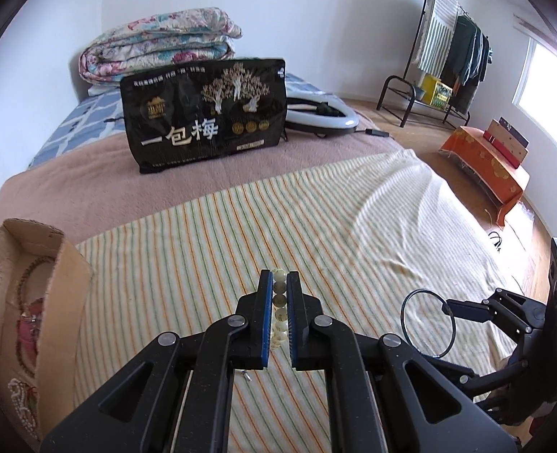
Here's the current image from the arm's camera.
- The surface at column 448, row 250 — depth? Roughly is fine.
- 256mm
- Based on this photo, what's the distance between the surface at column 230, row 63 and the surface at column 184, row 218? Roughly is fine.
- 212mm
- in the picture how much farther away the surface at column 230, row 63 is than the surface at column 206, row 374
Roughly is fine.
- 181mm
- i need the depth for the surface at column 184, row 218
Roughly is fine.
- 236mm
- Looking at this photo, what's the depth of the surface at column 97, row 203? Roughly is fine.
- 233mm
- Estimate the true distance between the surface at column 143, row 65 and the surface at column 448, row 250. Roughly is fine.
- 1156mm
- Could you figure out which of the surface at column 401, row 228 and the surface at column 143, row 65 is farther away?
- the surface at column 143, row 65
